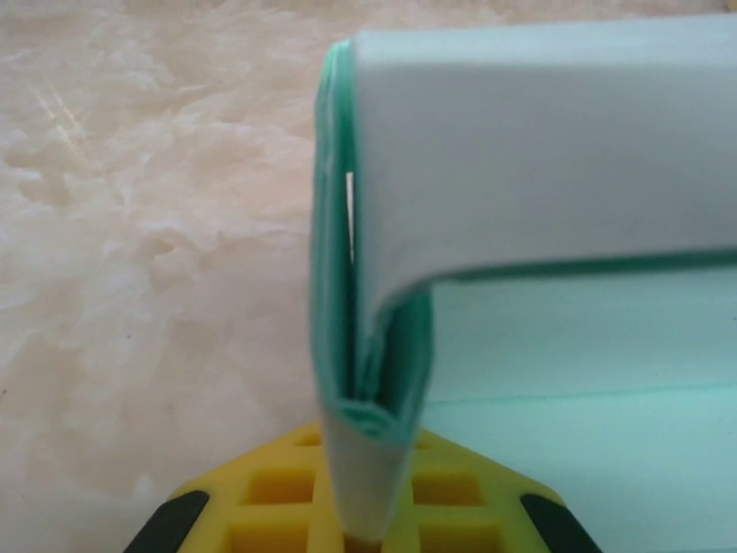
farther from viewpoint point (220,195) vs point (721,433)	Point (220,195).
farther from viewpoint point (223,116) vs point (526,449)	Point (223,116).
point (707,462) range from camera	0.120 m.
